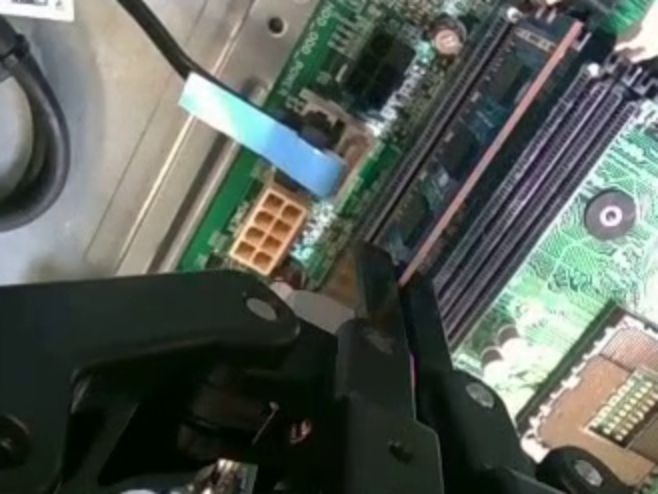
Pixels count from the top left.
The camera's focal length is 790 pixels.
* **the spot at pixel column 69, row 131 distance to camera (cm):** 19.1
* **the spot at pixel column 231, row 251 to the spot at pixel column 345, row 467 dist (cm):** 9.7
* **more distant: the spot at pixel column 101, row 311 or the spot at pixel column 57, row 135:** spot at pixel column 57, row 135
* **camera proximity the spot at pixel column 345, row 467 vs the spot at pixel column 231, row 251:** spot at pixel column 345, row 467
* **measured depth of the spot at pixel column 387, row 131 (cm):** 17.3
